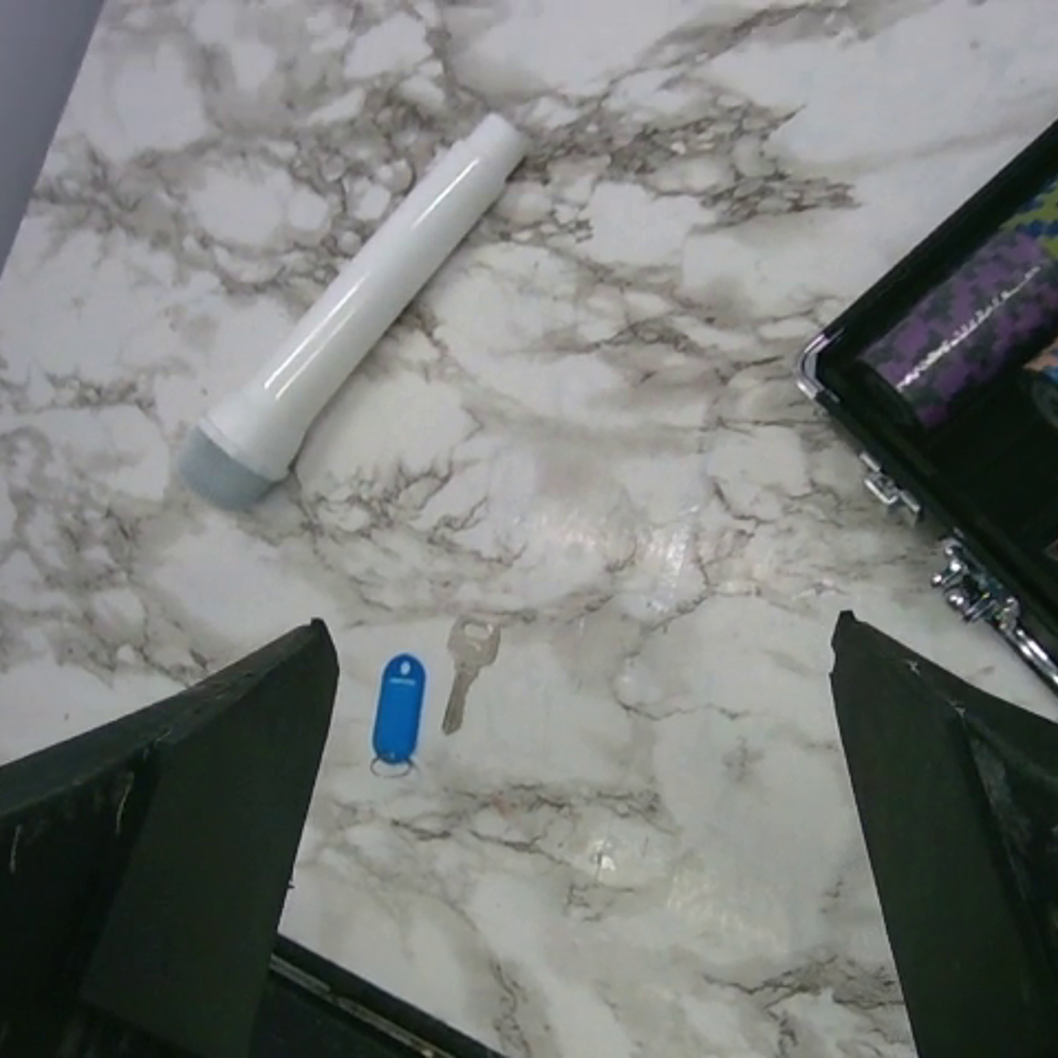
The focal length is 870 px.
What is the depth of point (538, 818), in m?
0.361
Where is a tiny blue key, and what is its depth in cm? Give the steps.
Position in the image: (402, 682)
Endpoints: (391, 763), (406, 654)
Size in pixels = √((406 - 391)² + (763 - 654)²) = 110 px
Physical size ≈ 4.9 cm
Distance = focal length · physical size / size in pixels = 870 · 4.9 / 110 = 38.8 cm
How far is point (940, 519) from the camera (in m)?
0.289
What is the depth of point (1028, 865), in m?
0.080
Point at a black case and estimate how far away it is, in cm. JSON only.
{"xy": [995, 474], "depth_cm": 30.1}
